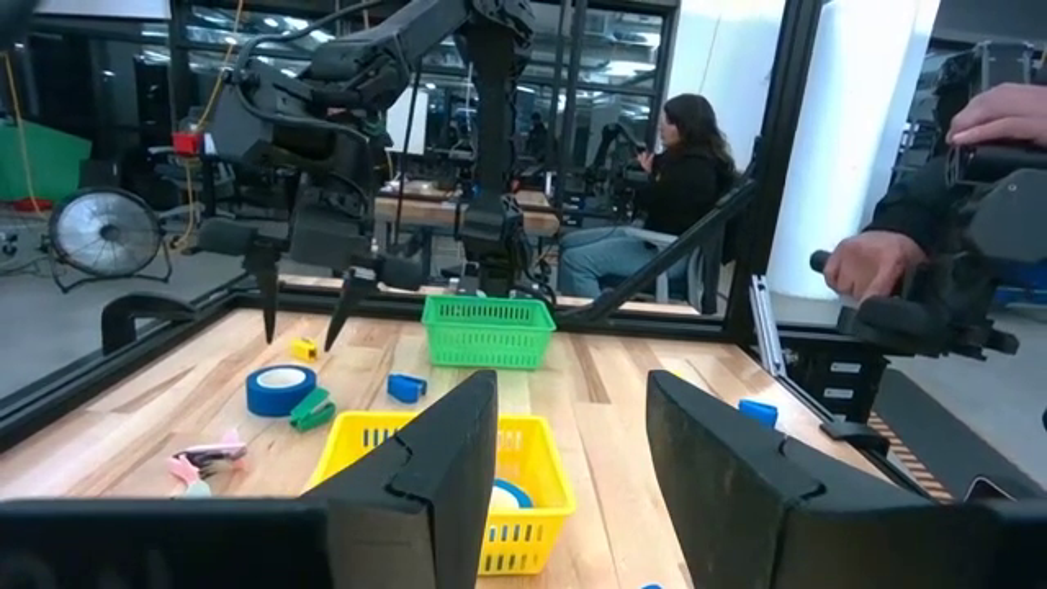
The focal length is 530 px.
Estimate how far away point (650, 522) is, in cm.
39.5
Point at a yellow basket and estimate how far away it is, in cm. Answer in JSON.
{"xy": [521, 534], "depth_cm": 30.6}
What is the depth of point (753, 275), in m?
0.759
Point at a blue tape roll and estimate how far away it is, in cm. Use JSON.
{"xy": [282, 385], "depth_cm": 49.6}
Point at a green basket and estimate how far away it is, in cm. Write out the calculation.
Position in the image: (488, 332)
Opposite edges: (427, 330), (549, 335)
Span in pixels = √((549 - 427)² + (335 - 330)²) = 122 px
True span ≈ 14.0 cm
Depth = focal length × true span / span in pixels = 530 × 14.0 / 122 = 60.8 cm
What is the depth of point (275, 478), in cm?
39.9
